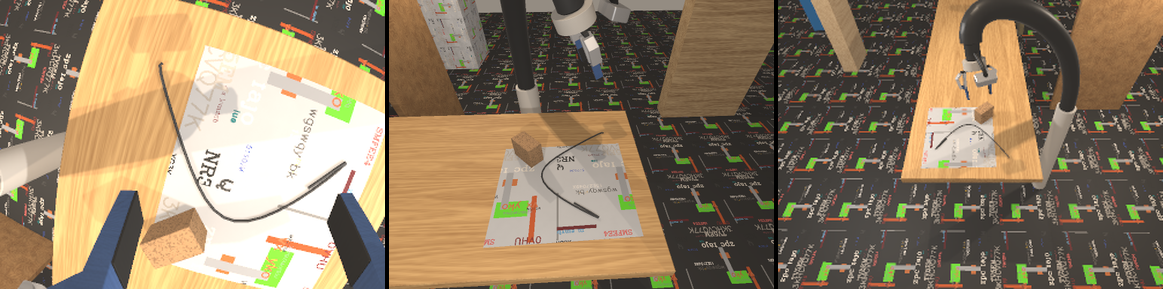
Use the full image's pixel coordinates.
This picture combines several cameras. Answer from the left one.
I need the actual distance from the box at (174, 238) to the spot at (273, 239), not the on-screen one. (Unit: millimetres)
Answer:
about 163 mm
Find out if the box at (174, 238) is farther than 700 mm from the camera
Answer yes or no.
Answer:
no
Along the camera's optical axis, how much farther is the spot at (59, 75) than the spot at (187, 116)? (Unit: millimetres)
Answer:
about 743 mm
